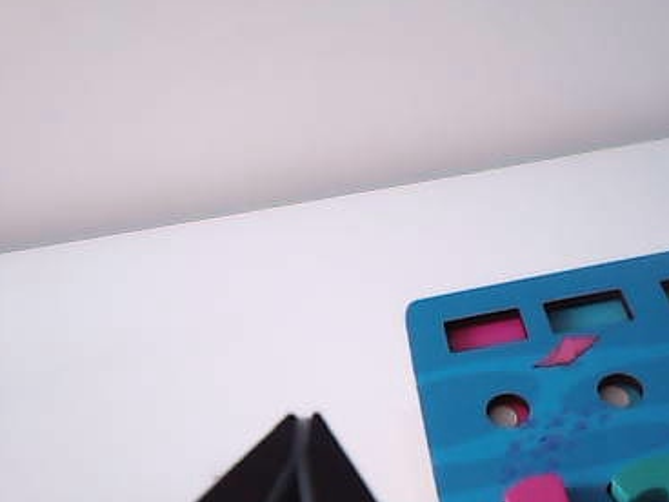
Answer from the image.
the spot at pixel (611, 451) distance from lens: 9 in.
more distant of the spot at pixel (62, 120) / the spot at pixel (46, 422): The spot at pixel (62, 120).
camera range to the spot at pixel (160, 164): 22 in.
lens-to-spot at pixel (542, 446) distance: 9 in.
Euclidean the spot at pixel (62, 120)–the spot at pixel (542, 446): 16 in.
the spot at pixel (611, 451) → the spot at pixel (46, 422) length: 10 in.
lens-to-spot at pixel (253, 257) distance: 19 in.
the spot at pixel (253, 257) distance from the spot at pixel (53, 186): 6 in.
